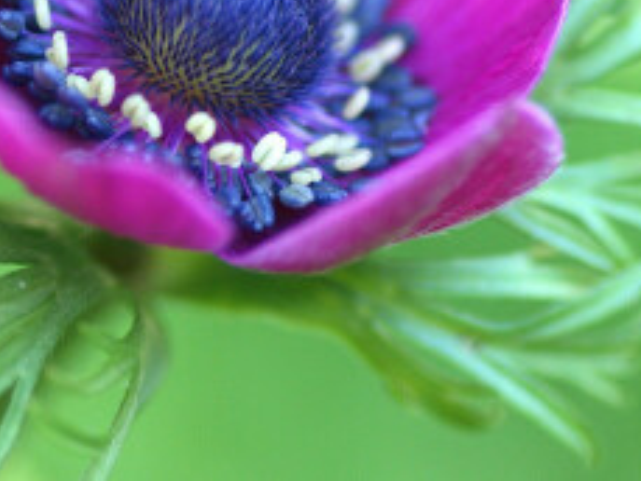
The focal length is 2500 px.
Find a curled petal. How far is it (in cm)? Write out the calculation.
Pixel: (387, 202)
Edge pixels: (236, 264), (516, 127)
Span in the image = √((516 − 236)² + (264 − 127)²) = 312 px
Actual span ≈ 2.0 cm
Distance = focal length × actual span / span in the image = 2500 × 2.0 / 312 = 16.0 cm
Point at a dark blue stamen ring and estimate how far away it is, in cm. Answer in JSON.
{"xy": [205, 46], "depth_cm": 18.9}
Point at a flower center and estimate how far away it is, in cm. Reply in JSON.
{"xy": [216, 12], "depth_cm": 18.7}
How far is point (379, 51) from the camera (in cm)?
20.0
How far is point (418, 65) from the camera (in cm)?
20.0
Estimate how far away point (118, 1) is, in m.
0.193
